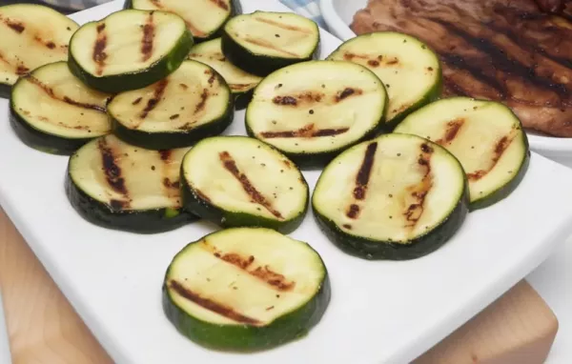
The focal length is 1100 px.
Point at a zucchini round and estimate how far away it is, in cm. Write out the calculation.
Location: (246, 289)
Edge pixels: (164, 294), (328, 285)
Apparent size = sqrt((328 - 164)**2 + (294 - 285)**2) = 164 px
Actual size ~ 5.4 cm
Depth = focal length * actual size / apparent size = 1100 * 5.4 / 164 = 36.2 cm
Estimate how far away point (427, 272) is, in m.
0.38
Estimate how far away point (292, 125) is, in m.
0.44
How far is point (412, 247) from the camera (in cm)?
38.2
